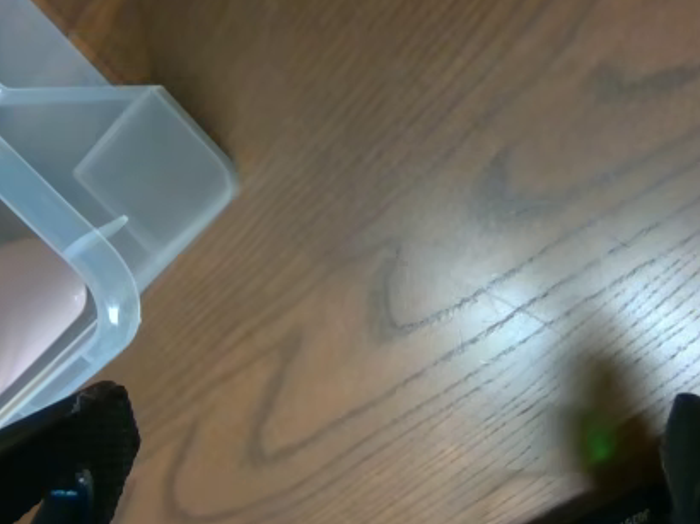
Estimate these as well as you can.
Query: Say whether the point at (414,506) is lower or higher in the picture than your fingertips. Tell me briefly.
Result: The point at (414,506) is lower in the picture.
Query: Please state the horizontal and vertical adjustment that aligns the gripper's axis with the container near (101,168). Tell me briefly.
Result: It's 6 in left and 1 in down.
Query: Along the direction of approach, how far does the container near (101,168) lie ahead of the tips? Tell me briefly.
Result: About 9 in, forward only.
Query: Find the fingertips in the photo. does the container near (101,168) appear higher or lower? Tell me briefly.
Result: In the photo, the container near (101,168) appears higher than the fingertips.
